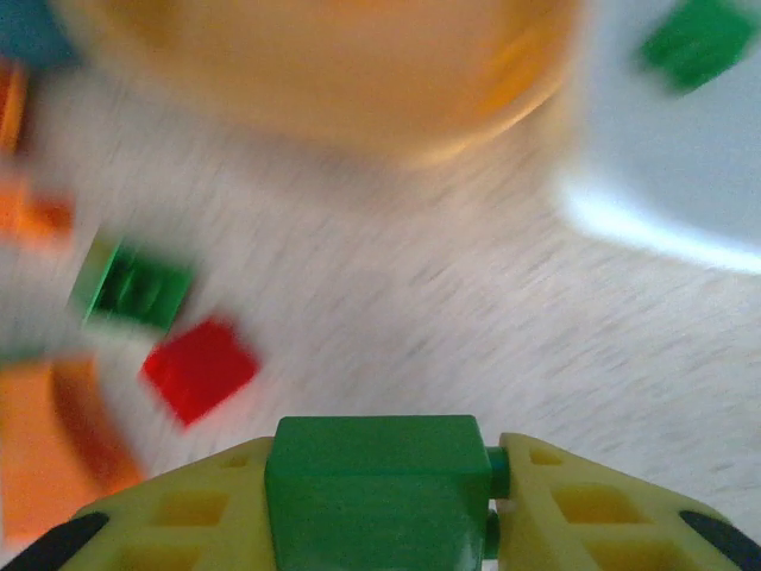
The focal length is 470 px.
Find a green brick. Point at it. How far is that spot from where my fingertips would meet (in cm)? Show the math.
Where the fingertips would meet: pixel (389, 463), depth ≈ 9.3 cm
Green brick: pixel (375, 488), depth ≈ 7.5 cm
Forward = object depth − fingertip depth = 7.5 − 9.3 = -1.8 cm
Right of the fingertips ≈ -0.3 cm
Down from the fingertips ≈ -0.3 cm
Distance = √(forward² + right² + down²) = √((-1.8)² + (-0.3)² + (-0.3)²) = 1.8 cm
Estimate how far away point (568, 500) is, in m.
0.070
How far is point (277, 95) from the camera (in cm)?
20.1
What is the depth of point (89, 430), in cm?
18.5
